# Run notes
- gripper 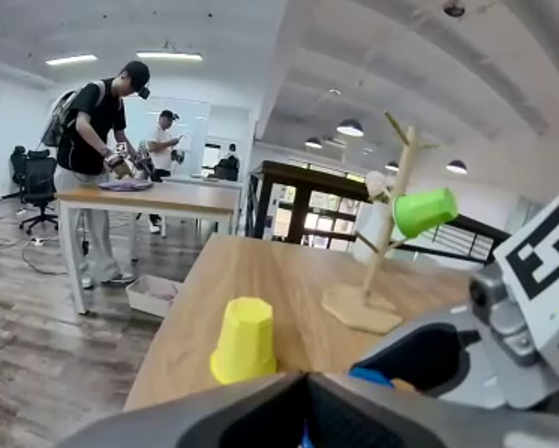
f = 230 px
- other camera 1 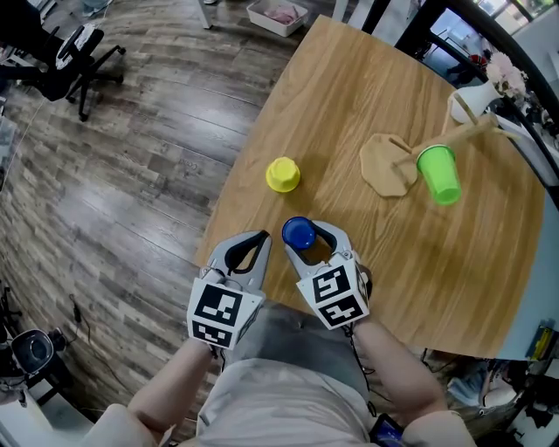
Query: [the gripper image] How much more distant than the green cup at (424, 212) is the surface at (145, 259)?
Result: around 1.86m
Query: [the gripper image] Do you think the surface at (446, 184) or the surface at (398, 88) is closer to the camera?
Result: the surface at (398, 88)
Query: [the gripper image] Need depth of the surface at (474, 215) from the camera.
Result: around 4.97m
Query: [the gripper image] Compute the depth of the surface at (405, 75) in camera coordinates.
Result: around 3.92m
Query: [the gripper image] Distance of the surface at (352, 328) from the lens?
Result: around 0.33m
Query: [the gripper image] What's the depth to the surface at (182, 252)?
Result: around 2.51m
